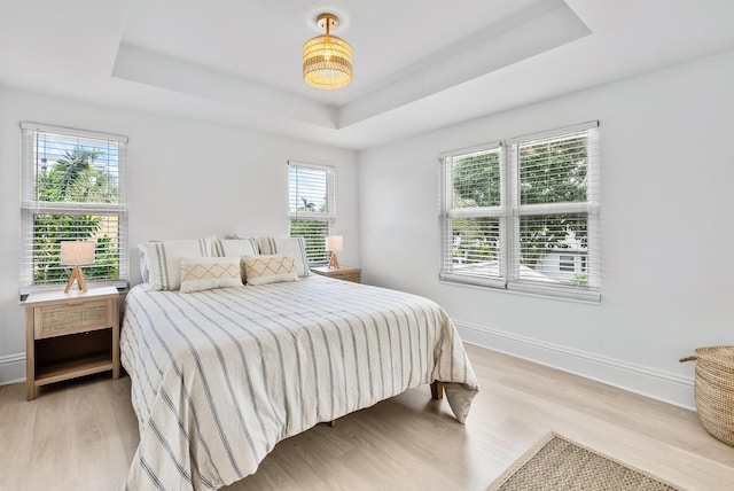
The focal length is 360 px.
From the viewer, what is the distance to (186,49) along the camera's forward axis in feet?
8.84

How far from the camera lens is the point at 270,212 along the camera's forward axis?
4.16 meters

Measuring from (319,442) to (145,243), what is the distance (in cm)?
238

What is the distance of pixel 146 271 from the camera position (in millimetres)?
3098

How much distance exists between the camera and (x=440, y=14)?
231 cm

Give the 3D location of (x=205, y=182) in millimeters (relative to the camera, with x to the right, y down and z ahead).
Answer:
(-1665, -646, 3707)

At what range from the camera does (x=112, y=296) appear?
9.14 ft

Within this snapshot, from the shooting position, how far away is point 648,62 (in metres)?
2.40

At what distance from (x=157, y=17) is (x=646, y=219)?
359 cm

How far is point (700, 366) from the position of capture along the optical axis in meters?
2.16

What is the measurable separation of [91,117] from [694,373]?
16.3ft

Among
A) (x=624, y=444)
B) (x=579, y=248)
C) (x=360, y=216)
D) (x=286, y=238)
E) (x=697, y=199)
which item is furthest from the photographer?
(x=360, y=216)

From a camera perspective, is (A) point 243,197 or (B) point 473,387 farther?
(A) point 243,197

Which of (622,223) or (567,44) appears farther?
(622,223)

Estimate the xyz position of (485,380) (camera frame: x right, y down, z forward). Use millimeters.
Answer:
(933, 1060, 2820)

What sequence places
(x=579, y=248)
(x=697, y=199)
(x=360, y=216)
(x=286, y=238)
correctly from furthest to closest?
(x=360, y=216)
(x=286, y=238)
(x=579, y=248)
(x=697, y=199)

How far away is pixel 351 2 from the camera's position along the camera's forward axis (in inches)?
85.4

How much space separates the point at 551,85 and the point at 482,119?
32.6 inches

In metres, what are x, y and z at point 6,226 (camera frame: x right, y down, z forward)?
(-2.81, -0.15, 2.79)

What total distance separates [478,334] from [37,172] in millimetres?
4149

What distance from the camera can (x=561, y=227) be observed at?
301cm

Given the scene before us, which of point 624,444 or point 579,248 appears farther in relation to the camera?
point 579,248

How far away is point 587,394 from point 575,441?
715 mm
